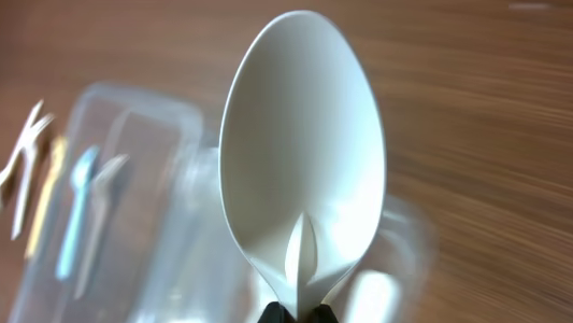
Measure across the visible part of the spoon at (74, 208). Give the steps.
Real span ≈ 15.3 cm
Edges: (60, 279), (87, 150)
Span in the image = √((87 − 60)² + (279 − 150)²) = 132 px
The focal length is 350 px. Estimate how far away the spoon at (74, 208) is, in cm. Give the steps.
Depth = focal length × real span / span in the image = 350 × 15.3 / 132 = 40.6 cm
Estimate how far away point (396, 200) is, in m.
0.244
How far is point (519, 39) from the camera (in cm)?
22.1
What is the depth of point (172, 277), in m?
0.326
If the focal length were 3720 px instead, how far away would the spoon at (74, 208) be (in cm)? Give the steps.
Depth = focal length × real span / span in the image = 3720 × 15.3 / 132 = 431.2 cm
